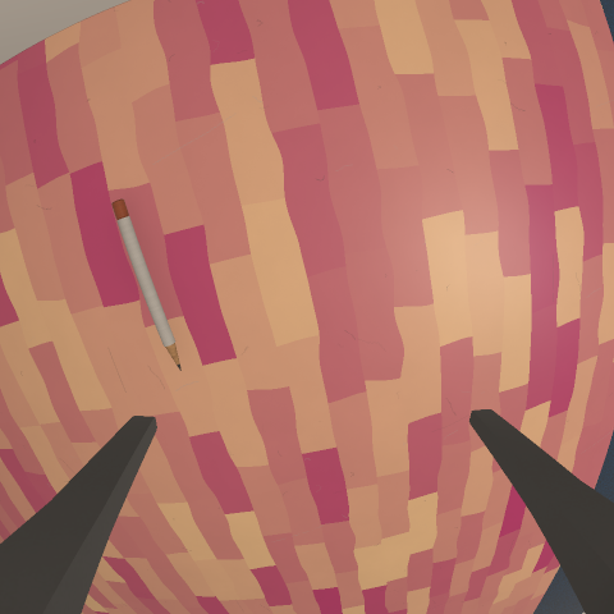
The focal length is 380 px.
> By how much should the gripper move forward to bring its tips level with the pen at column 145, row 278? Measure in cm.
roughly 15.6 centimetres
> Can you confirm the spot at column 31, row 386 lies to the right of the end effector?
nope
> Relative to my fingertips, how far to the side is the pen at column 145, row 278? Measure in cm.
left by 10.0 centimetres
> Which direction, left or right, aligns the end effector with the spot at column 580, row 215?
right
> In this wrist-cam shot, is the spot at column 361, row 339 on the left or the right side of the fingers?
right
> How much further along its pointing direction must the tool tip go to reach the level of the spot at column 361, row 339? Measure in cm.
roughly 16.6 centimetres
